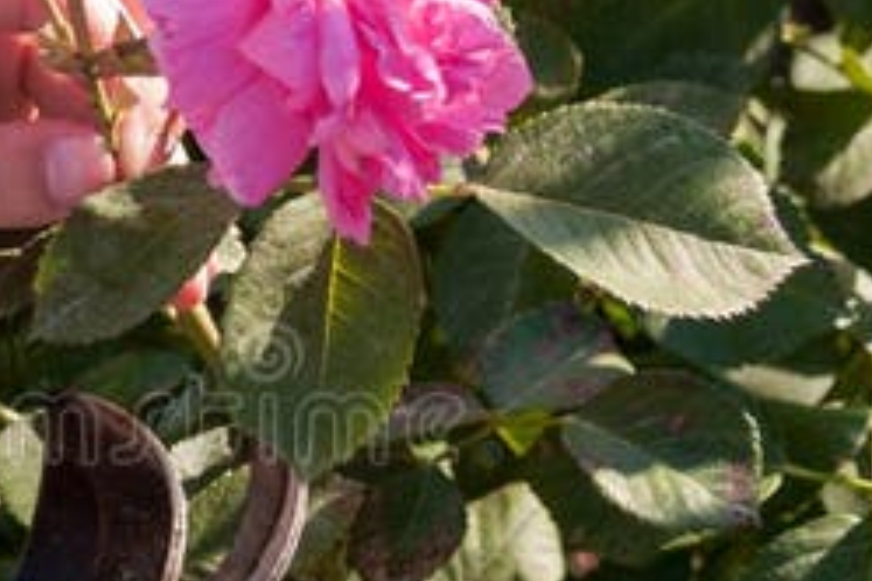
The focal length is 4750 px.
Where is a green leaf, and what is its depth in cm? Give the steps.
Pixel: (642, 208)
Opposite edges: (499, 148), (793, 267)
Size in the image = √((793 − 499)² + (267 − 148)²) = 317 px
True size ≈ 6.2 cm
Depth = focal length × true size / size in the image = 4750 × 6.2 / 317 = 92.9 cm
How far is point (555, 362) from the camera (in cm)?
99.7
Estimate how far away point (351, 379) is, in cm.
88.8
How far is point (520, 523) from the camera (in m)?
1.063
